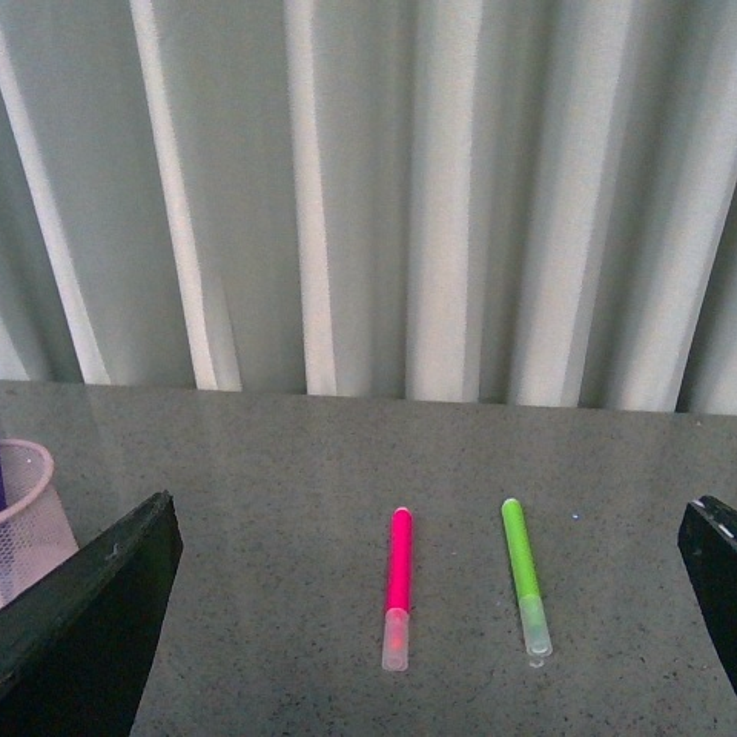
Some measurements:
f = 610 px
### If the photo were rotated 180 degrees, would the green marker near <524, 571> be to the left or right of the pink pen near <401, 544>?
Left.

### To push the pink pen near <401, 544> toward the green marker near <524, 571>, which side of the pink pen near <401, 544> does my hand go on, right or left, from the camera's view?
Left.

